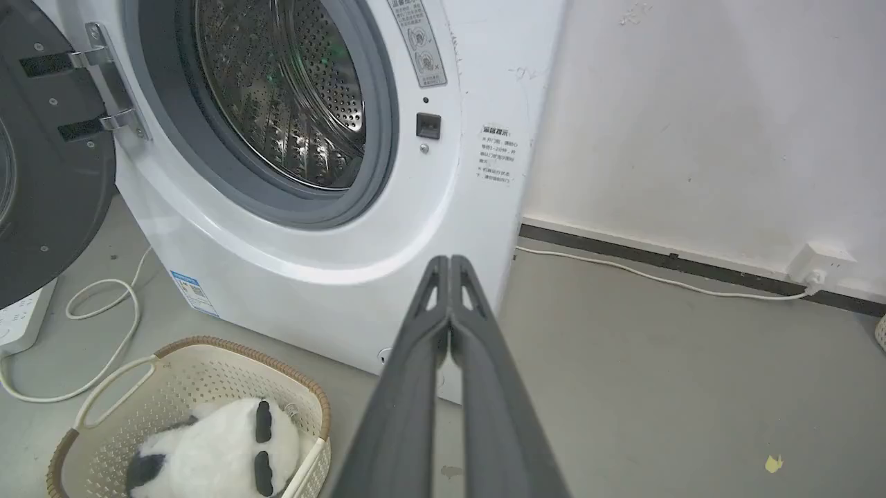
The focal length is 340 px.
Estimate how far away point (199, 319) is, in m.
0.708
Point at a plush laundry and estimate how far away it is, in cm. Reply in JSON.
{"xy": [221, 450], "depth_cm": 40.7}
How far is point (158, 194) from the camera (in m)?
0.482
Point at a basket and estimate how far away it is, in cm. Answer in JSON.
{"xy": [208, 344], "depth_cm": 49.7}
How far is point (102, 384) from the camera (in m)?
0.418
